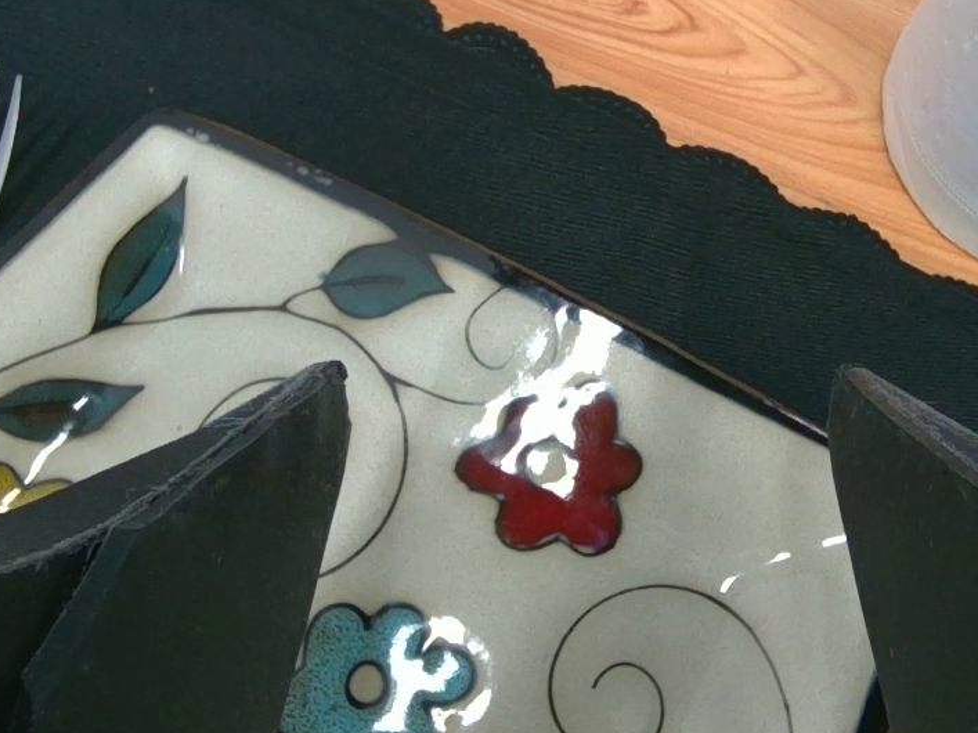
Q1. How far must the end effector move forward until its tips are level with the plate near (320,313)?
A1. around 4.5 cm

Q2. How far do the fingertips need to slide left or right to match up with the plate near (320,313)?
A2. left 6.2 cm

